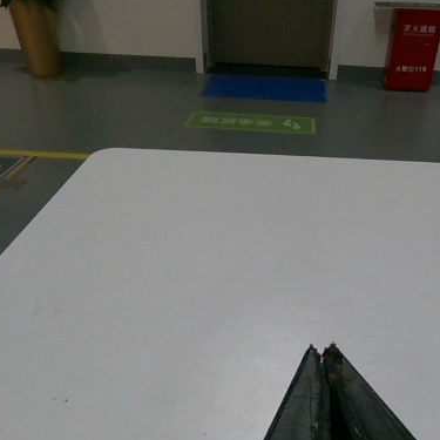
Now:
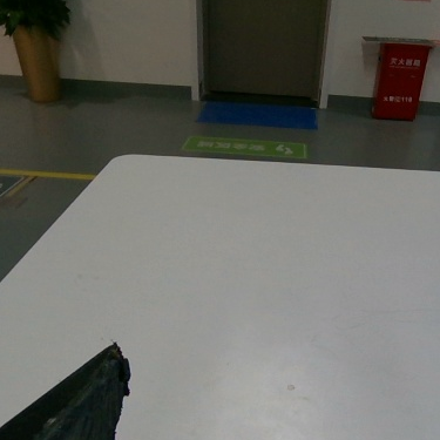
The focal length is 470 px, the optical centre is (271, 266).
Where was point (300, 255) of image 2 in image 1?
[299, 277]
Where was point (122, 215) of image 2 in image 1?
[100, 226]
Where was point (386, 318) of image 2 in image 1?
[397, 364]
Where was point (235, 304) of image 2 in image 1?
[220, 346]
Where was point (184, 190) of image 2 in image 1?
[172, 193]
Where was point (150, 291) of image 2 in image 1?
[123, 329]
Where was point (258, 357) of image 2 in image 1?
[243, 422]
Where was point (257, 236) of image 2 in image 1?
[250, 252]
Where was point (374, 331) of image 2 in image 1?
[383, 383]
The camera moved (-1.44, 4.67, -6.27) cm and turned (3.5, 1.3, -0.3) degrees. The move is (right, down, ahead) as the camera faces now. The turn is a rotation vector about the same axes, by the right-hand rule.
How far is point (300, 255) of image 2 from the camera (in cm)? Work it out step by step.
In image 1: (299, 277)
Lens distortion: small
Corrected for the turn = (299, 277) rotated by (-3.5, -1.3, 0.3) degrees = (288, 306)
Parallax in y = 306 - 255 = 51 px
Pixels from centre = 306 - 266 = 40 px
Depth = (focal length * move down - pixels from centre * move ahead) / parallax = (470 * 4.67 - 40 * (-6.27)) / 51 = (2194.9 - (-250.8)) / 51 = 2445.7 / 51 = 48.0 cm
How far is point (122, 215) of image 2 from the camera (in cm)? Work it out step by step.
In image 1: (100, 226)
Lens distortion: small
Corrected for the turn = (100, 226) rotated by (-3.5, -1.3, 0.3) degrees = (89, 254)
Parallax in y = 254 - 215 = 39 px
Pixels from centre = 254 - 266 = -12 px
Depth = (focal length * move down - pixels from centre * move ahead) / parallax = (470 * 4.67 - (-12) * (-6.27)) / 39 = (2194.9 - 75.24) / 39 = 2119.66 / 39 = 54.4 cm
